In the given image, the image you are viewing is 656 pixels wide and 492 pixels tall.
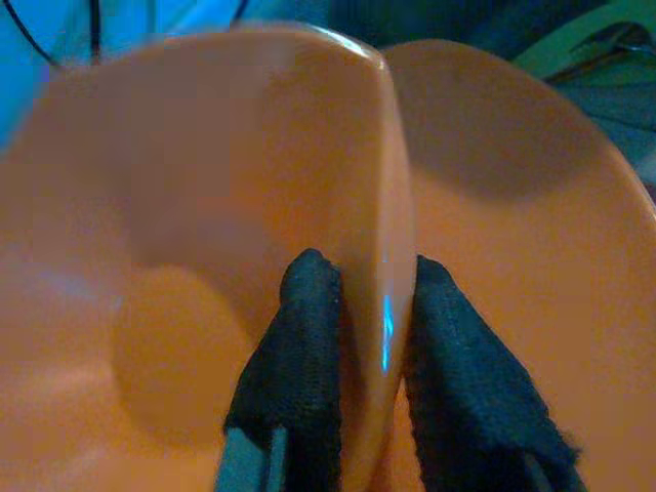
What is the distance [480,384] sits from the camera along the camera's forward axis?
6.0cm

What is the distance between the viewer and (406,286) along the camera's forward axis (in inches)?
3.06

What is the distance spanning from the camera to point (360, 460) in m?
0.073

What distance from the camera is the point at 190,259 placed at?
6.51 inches

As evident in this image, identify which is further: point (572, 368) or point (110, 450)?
point (110, 450)

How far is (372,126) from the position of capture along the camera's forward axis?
93mm

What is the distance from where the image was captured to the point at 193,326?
0.154 meters

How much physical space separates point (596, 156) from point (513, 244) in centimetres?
3.5

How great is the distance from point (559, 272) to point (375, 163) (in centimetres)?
6.8

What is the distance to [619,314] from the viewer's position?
0.349 feet

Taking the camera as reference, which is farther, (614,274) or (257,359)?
(614,274)

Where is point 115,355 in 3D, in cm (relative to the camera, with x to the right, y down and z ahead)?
(-8.6, 4.3, 16.5)

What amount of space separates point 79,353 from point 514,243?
16.6cm

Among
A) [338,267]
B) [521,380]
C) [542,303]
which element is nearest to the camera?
[521,380]

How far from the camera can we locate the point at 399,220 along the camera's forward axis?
3.20 inches

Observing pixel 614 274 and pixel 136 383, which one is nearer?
pixel 614 274

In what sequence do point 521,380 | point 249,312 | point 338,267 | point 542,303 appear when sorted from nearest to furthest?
point 521,380
point 338,267
point 542,303
point 249,312

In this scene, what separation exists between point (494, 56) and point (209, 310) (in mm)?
142

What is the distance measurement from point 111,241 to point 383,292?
5.55 inches

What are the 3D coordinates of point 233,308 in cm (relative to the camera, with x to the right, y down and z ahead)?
(-3.5, 2.2, 15.0)

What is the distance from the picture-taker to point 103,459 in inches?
5.77

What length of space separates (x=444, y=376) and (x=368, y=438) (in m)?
0.021

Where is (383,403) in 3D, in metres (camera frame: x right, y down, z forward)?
(0.009, 0.027, 0.073)
